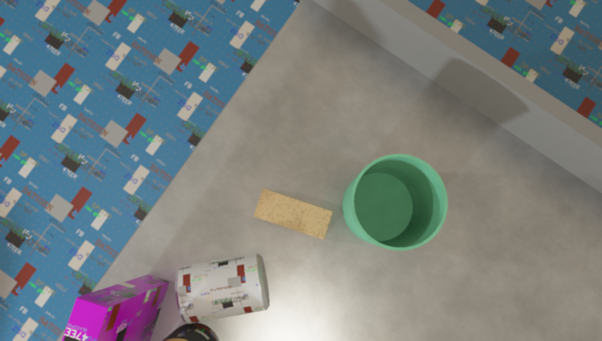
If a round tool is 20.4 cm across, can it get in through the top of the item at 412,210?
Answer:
no
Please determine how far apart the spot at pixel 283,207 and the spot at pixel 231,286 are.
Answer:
roughly 12.3 cm
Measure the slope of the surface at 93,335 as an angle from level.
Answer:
roughly 0°
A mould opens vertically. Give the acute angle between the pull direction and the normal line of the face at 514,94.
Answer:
roughly 89°
